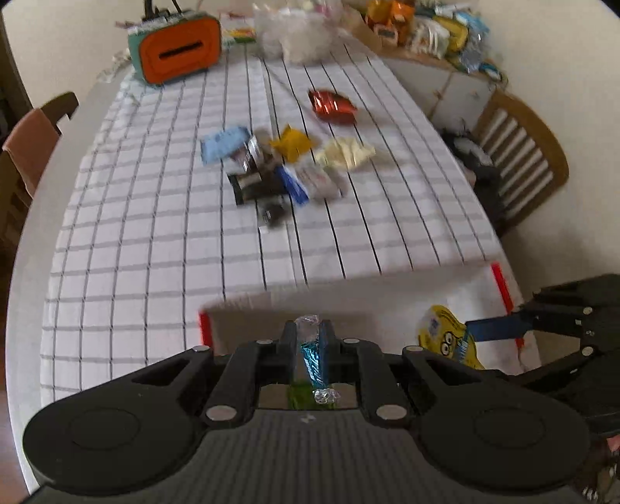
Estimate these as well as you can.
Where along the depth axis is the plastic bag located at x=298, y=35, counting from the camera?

around 506 millimeters

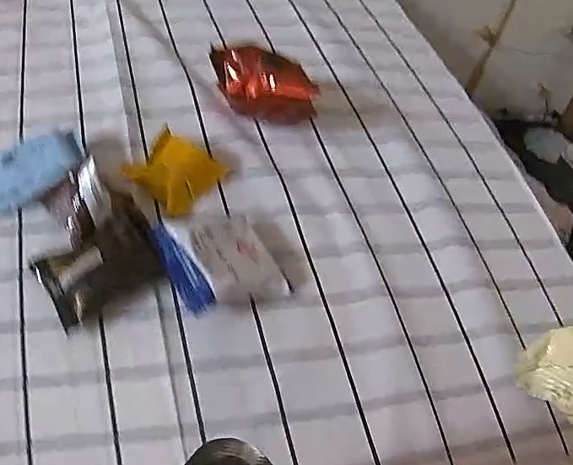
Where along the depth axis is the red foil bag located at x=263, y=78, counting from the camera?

around 451 millimeters

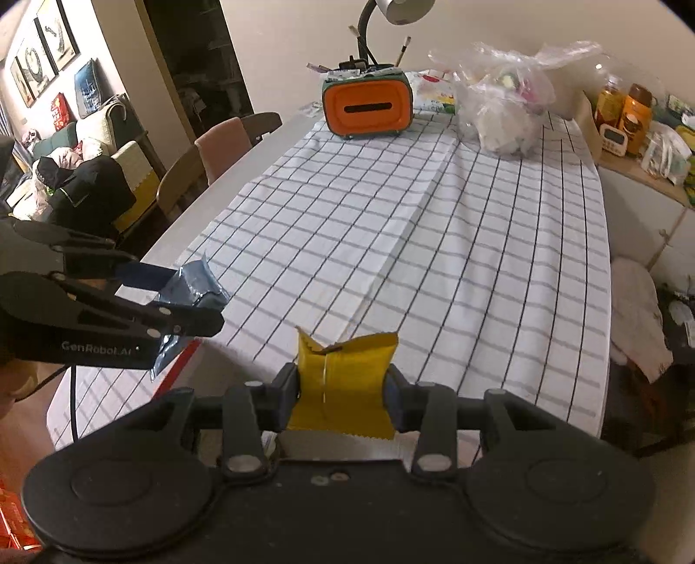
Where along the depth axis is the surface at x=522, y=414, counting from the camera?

around 74 millimeters

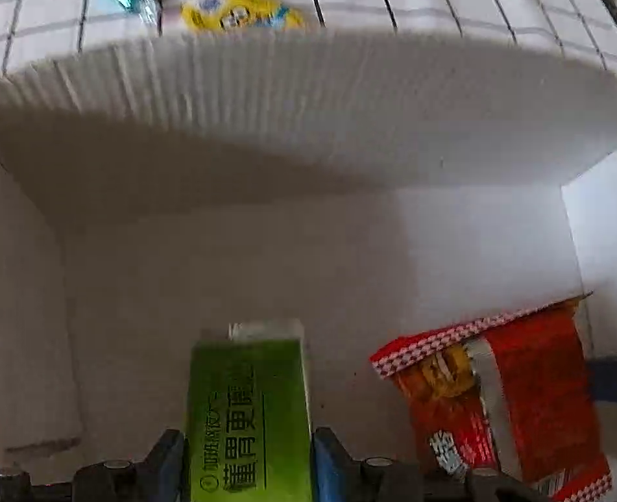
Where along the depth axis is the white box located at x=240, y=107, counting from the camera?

around 157 millimeters

